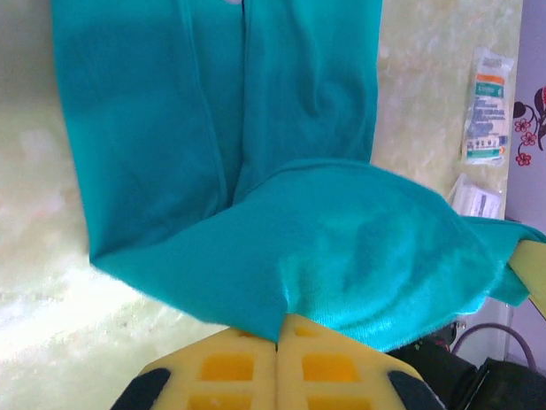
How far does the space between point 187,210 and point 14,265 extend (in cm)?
8.3

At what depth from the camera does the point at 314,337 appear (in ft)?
0.25

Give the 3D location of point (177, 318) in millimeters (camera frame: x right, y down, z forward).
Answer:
(-58, 69, 212)

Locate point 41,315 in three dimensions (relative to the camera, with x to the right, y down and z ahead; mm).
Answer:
(-112, 53, 166)

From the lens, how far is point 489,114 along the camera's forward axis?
39.1 centimetres

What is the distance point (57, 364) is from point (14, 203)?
0.09m

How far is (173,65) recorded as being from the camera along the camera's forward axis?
17.5 centimetres

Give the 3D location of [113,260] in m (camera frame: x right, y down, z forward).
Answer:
(-0.076, 0.027, 0.166)

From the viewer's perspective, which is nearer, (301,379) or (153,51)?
(301,379)

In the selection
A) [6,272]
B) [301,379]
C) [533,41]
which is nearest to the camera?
[301,379]

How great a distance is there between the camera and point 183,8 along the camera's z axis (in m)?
0.17

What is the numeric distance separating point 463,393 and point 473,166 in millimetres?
238

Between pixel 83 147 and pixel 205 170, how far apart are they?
0.06m

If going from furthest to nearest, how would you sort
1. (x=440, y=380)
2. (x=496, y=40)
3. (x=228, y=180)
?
(x=496, y=40), (x=440, y=380), (x=228, y=180)

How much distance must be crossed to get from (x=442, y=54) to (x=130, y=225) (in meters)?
0.32

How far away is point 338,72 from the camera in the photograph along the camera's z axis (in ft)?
0.78

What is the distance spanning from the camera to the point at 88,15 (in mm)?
148

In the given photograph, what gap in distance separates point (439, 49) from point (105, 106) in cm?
29.9

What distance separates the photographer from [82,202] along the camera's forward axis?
0.17 m

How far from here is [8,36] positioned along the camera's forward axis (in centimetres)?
13.9

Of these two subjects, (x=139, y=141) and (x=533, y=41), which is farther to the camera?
(x=533, y=41)

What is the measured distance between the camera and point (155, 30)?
0.543 feet
